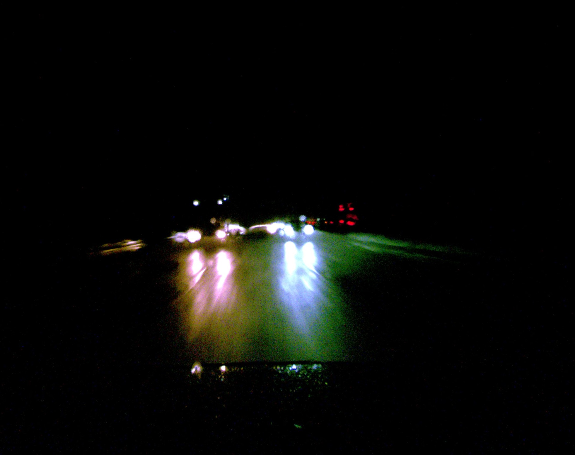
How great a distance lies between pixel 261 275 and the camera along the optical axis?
8.70 m

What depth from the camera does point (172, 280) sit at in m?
8.08

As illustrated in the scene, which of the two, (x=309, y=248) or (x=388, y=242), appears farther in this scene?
(x=309, y=248)

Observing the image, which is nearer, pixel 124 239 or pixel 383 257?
pixel 383 257

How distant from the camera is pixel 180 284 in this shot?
24.4 feet

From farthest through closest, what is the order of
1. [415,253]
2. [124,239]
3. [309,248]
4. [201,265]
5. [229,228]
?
[229,228], [124,239], [309,248], [415,253], [201,265]

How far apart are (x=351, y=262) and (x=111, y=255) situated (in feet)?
34.5

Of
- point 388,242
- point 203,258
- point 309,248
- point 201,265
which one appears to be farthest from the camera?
point 309,248

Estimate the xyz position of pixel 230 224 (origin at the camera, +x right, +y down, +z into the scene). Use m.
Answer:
(-5.11, -0.26, 23.67)

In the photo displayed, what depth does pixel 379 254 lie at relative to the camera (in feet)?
45.7

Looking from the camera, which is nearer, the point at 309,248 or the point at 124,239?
the point at 309,248

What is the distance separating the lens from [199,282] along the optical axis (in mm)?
7817

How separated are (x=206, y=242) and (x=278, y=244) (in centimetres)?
567

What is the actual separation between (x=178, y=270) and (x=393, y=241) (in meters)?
10.4

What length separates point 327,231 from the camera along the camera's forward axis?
27.5m

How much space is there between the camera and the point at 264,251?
16410mm

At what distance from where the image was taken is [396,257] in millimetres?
13115

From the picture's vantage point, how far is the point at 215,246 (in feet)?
69.4

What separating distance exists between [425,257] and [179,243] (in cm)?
1841

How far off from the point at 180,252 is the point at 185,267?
727cm

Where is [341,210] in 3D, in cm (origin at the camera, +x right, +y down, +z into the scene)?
(1229, -380, 6301)

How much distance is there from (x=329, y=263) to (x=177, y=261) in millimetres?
7261

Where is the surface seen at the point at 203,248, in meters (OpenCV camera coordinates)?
(-6.38, 1.58, 19.68)
